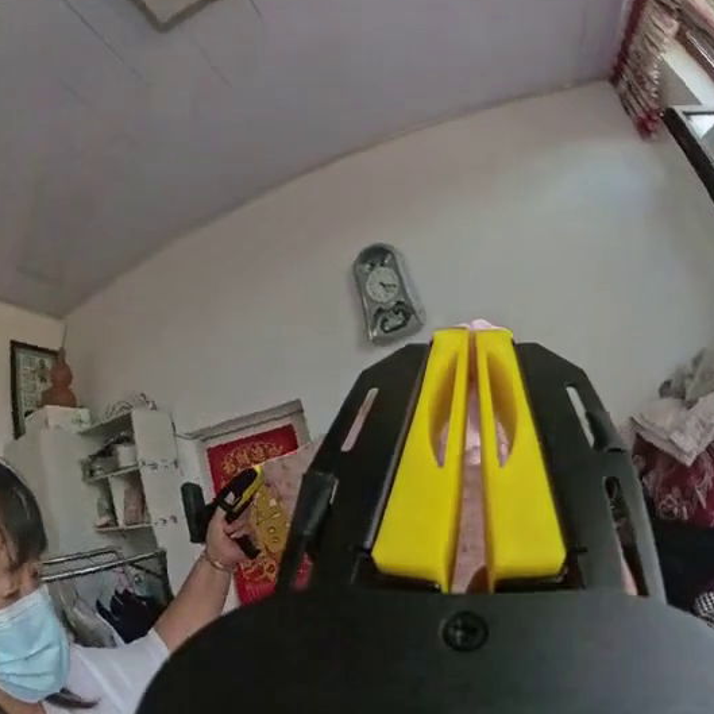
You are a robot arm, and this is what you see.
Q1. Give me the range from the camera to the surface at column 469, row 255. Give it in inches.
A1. It's about 75.8 in away.

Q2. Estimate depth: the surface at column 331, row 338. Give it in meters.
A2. 2.171 m or so.

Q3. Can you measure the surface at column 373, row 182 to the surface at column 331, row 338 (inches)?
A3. Just about 38.0 in.

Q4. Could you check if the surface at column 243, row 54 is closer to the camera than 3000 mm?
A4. yep

